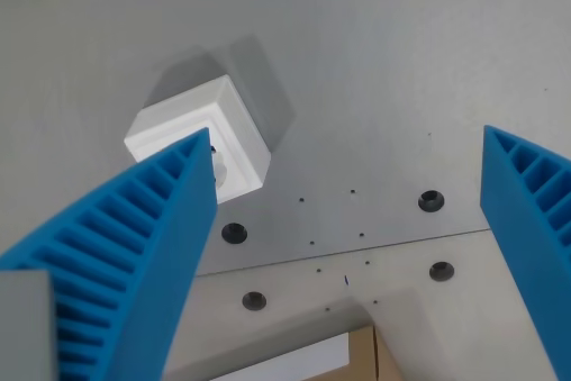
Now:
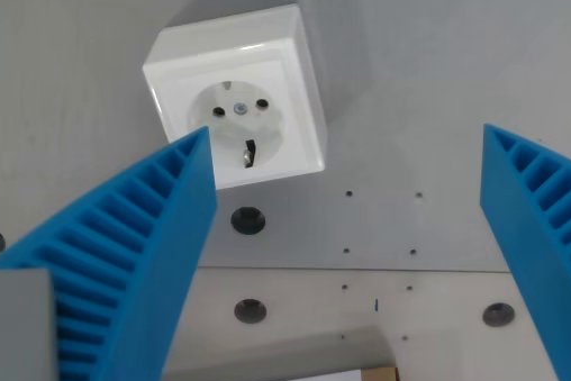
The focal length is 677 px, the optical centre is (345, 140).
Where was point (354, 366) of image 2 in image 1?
[342, 331]
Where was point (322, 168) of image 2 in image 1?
[260, 185]
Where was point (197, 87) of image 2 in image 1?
[162, 146]
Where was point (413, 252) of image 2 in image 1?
[361, 235]
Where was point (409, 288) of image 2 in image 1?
[367, 262]
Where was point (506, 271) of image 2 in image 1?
[440, 236]
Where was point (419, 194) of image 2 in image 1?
[353, 191]
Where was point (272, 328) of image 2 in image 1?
[273, 312]
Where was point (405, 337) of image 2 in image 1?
[375, 301]
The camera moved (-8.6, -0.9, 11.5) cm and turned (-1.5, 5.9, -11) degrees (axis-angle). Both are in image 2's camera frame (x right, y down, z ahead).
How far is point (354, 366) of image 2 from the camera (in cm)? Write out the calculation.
Same point in image 1: (342, 331)
Lens distortion: small
Without the rotation = (342, 331) rotated by (1.5, -5.9, 11) degrees = (238, 303)
Disparity in x = 238 - 354 = -116 px
Pixels from centre = 238 - 345 = -107 px
Depth = (focal length * move right - pixels from centre * move ahead) / disparity = (677 * (-8.6) - (-107) * 11.5) / (-116) = (-5822.2 - (-1230.5)) / (-116) = -4591.7 / (-116) = 39.6 cm
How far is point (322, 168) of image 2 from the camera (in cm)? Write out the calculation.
Same point in image 1: (260, 185)
Lens distortion: small
Without the rotation = (260, 185) rotated by (1.5, -5.9, 11) degrees = (183, 144)
Disparity in x = 183 - 322 = -139 px
Pixels from centre = 183 - 345 = -162 px
Depth = (focal length * move right - pixels from centre * move ahead) / disparity = (677 * (-8.6) - (-162) * 11.5) / (-139) = (-5822.2 - (-1863)) / (-139) = -3959.2 / (-139) = 28.5 cm
